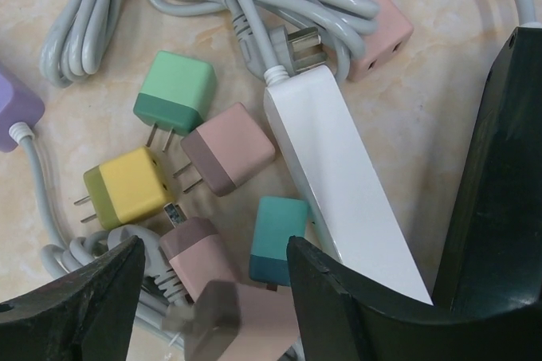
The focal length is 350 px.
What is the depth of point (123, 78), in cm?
25.0
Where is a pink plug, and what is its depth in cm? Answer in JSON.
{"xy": [228, 147], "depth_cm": 20.5}
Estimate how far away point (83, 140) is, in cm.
24.9
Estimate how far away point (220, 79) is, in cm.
23.9
